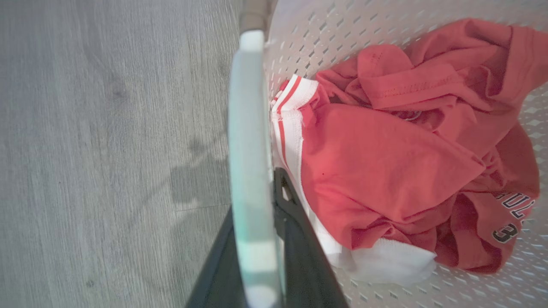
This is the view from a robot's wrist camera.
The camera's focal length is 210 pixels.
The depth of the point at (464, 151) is 15 centimetres.
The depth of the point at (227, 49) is 28 centimetres.
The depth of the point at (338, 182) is 15 centimetres.
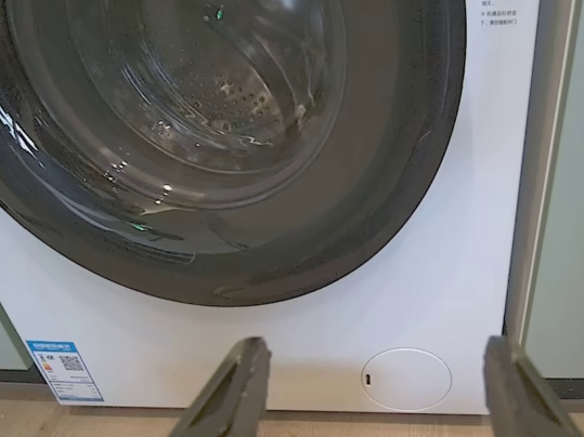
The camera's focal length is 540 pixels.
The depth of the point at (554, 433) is 7 centimetres.
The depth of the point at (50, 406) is 82 centimetres.
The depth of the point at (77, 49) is 53 centimetres.
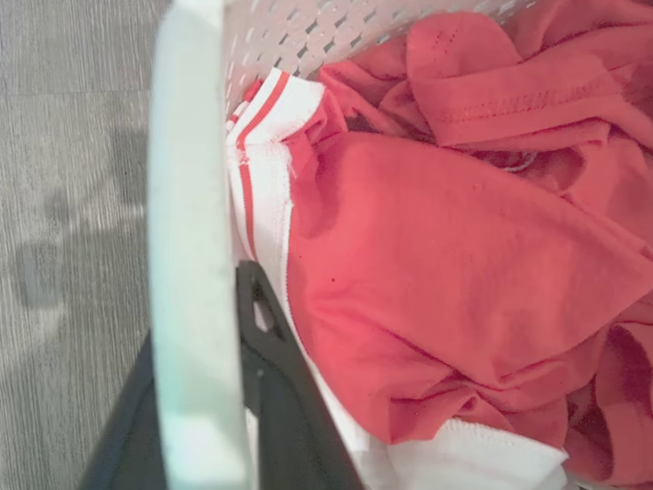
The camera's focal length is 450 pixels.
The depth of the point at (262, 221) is 15 centimetres.
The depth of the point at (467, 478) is 18 centimetres.
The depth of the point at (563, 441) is 20 centimetres.
